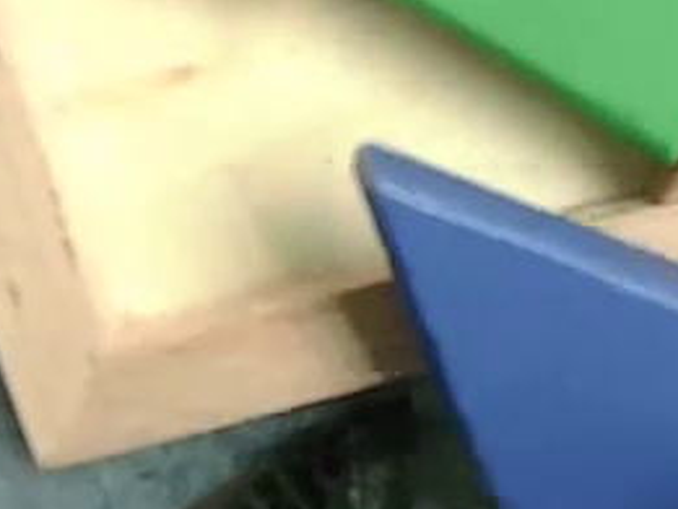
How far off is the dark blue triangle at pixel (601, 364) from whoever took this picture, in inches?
3.7 inches.
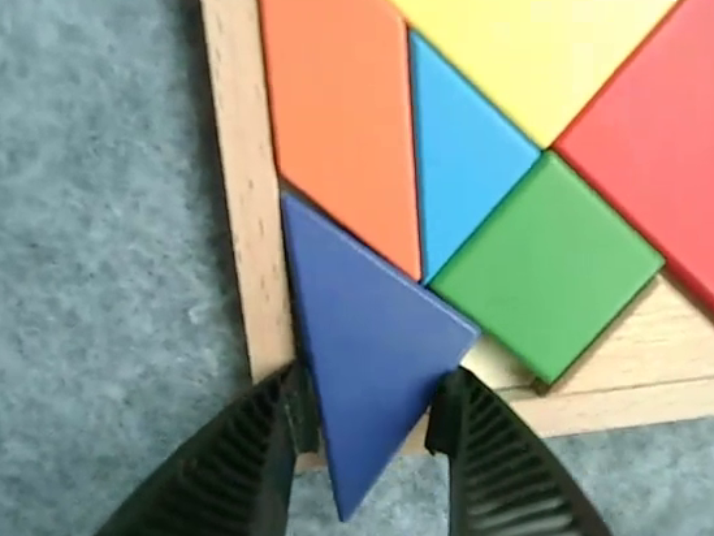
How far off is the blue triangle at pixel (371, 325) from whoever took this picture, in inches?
4.4 inches.
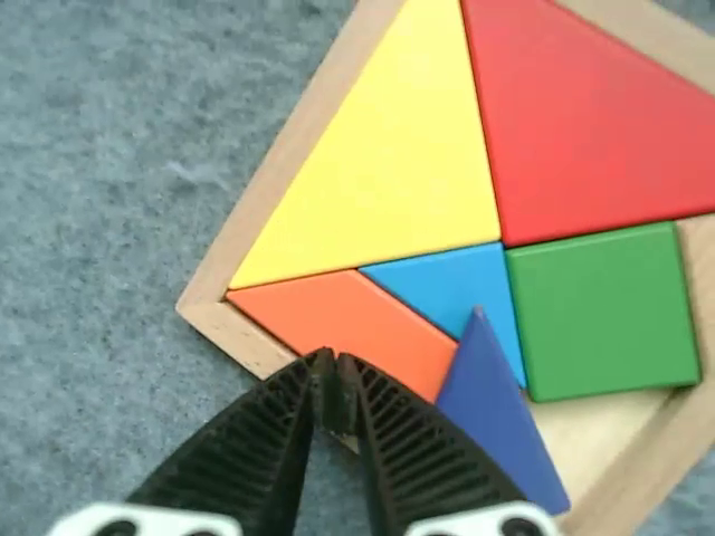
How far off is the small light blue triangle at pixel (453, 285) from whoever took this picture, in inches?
4.6 inches.
